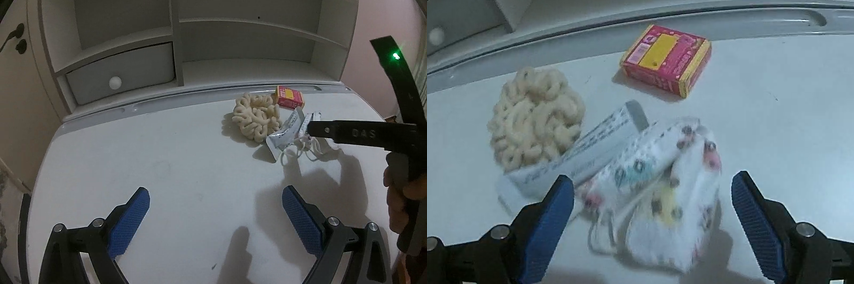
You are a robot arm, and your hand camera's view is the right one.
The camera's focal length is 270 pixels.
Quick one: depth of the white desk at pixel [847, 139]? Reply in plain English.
14 centimeters from the camera.
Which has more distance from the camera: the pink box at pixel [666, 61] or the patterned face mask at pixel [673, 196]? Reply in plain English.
Farther: the pink box
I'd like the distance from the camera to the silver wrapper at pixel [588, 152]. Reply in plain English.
About 15 centimeters from the camera.
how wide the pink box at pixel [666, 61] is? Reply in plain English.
Around 5 centimeters, I'd say.
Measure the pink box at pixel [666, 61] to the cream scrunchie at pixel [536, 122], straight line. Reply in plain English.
Around 9 centimeters.
